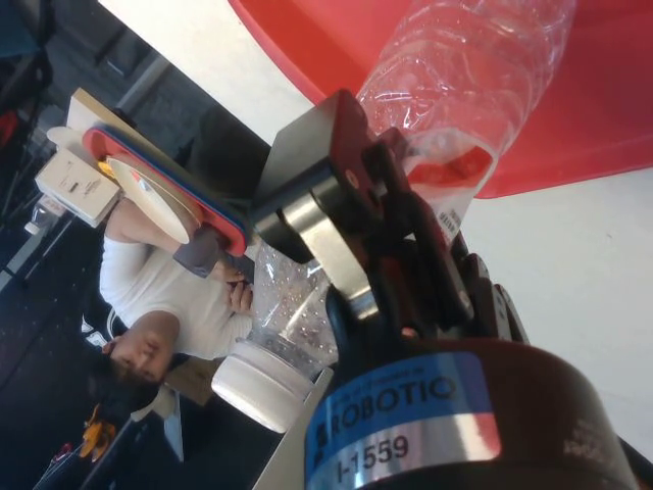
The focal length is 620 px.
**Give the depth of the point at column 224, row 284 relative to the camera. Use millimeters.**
1998mm

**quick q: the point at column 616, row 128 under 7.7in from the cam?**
no

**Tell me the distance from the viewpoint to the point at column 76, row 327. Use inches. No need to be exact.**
133in

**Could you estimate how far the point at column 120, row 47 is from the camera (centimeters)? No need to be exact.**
153cm

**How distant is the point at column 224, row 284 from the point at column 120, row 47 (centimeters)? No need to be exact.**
78cm

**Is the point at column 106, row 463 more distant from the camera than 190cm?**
yes

